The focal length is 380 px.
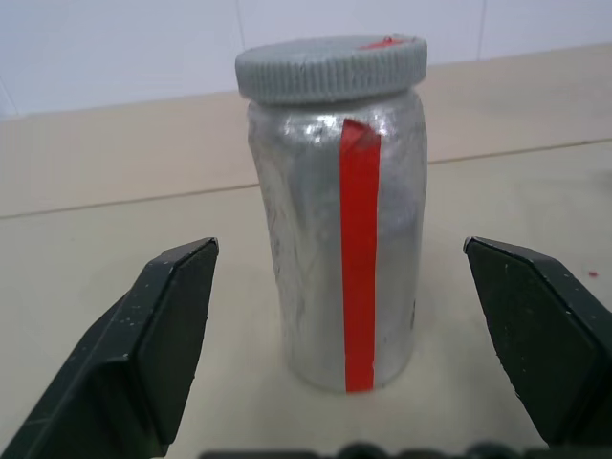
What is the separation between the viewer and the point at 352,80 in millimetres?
84

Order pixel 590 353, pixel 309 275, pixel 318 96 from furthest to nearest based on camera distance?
1. pixel 309 275
2. pixel 318 96
3. pixel 590 353

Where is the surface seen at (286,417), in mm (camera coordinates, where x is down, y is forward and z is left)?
(64, 128, 7)

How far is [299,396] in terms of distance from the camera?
0.134 m

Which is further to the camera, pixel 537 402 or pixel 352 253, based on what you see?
pixel 352 253

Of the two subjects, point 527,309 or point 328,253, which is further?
point 328,253

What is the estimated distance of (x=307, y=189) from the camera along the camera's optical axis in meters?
0.095

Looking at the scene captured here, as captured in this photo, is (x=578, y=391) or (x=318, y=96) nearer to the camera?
(x=578, y=391)

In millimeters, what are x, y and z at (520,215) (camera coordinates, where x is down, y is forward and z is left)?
(-9, 215, -122)

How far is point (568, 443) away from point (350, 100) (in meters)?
0.079

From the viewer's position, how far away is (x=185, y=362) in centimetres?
7.5

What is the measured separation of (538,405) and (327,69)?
0.080 metres

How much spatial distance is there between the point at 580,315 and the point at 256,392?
0.107 m

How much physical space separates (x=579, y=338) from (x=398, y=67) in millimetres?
65

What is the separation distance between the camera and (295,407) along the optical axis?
0.428 ft

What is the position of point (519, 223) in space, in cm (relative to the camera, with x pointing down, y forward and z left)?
(-0.4, 20.8, -11.8)

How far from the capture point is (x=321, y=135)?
0.088 metres

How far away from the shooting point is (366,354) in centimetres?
12.2

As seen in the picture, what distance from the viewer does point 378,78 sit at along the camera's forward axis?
85mm

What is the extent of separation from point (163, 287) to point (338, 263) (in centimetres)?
4.9

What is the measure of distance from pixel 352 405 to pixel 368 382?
1.0cm

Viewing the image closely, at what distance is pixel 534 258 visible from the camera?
0.255ft

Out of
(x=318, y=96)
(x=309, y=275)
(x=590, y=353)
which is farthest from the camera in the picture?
(x=309, y=275)
